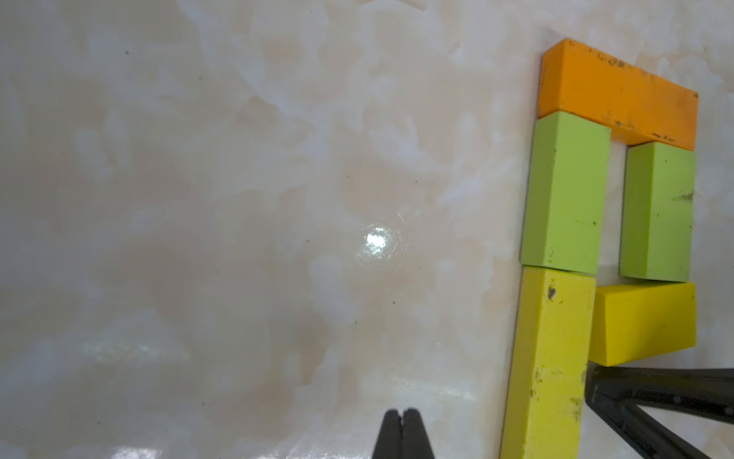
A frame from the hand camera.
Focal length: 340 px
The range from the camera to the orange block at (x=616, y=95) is 138 mm.
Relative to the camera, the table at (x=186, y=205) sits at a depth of 113 mm.
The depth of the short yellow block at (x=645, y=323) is 140 mm.
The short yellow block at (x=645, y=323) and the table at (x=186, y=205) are 190 mm apart.
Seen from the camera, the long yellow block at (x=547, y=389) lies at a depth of 127 mm.
